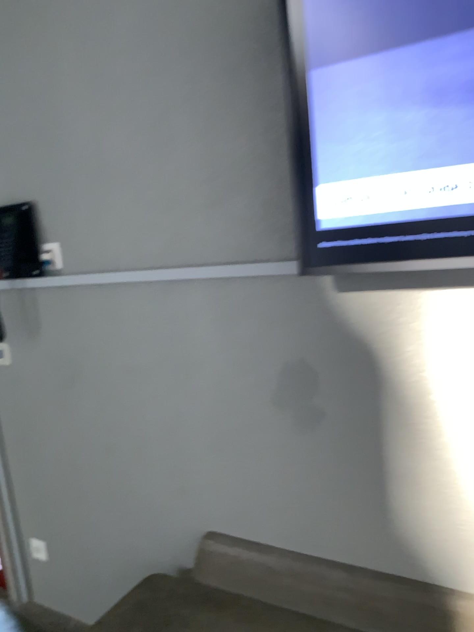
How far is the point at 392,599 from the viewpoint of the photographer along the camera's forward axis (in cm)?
134

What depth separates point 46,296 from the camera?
6.07 feet

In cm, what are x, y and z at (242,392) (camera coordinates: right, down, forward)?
(1, 22, 150)

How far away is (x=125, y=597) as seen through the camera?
1648 millimetres

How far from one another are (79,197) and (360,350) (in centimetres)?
100

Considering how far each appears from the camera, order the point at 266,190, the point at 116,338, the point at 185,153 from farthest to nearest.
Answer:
1. the point at 116,338
2. the point at 185,153
3. the point at 266,190

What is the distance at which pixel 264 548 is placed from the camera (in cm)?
154

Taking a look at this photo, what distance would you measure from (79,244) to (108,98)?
1.50ft

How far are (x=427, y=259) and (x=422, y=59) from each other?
1.27 ft

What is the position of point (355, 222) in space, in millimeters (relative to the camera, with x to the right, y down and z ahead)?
(255, -200, 1158)

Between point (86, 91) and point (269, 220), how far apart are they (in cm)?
71

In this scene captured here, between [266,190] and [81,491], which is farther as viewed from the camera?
[81,491]

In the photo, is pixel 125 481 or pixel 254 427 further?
pixel 125 481

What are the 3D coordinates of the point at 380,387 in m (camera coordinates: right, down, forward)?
(0.34, 0.18, 1.29)

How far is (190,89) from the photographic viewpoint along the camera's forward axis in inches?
55.0

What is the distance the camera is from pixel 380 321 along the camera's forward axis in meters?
1.26

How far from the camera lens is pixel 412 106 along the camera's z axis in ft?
3.46

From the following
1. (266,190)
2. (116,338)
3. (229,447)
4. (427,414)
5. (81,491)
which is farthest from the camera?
(81,491)

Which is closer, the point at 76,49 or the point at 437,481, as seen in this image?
the point at 437,481

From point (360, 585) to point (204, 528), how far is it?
0.51 m

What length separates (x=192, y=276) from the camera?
1.50m

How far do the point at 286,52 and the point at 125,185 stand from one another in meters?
0.60

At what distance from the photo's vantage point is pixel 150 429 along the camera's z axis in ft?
5.62
